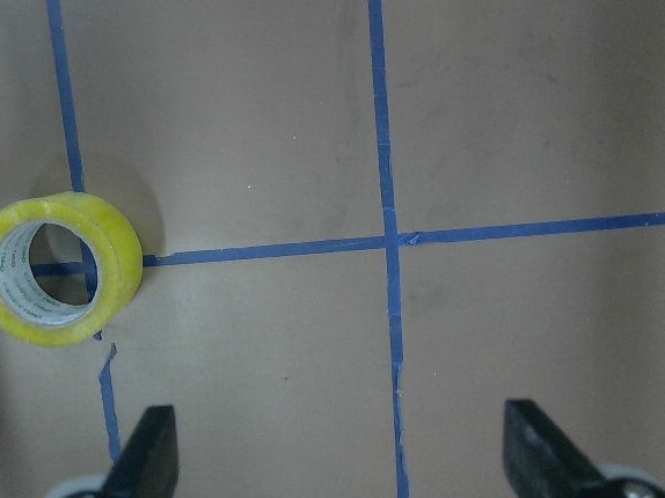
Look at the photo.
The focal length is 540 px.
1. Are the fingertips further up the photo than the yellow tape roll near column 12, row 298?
No.
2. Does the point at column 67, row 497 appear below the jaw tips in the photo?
Yes.
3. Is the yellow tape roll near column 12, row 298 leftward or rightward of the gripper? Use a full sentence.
Relative to the gripper, the yellow tape roll is on the left.
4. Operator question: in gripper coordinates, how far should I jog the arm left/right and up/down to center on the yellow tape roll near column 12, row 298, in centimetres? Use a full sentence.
The sideways and vertical offset from the gripper's axis to the yellow tape roll near column 12, row 298 is 23.0 centimetres to the left and 3.0 centimetres down.
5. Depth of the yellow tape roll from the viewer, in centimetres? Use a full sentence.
The distance from the camera to the yellow tape roll is 41.0 centimetres.
